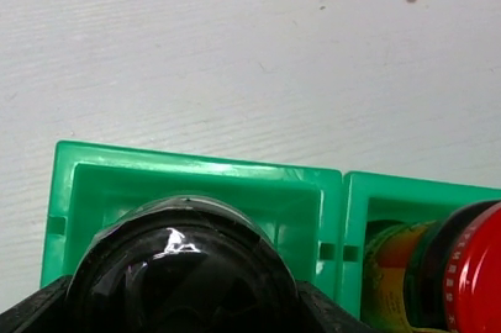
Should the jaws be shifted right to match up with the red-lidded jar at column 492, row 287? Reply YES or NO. YES
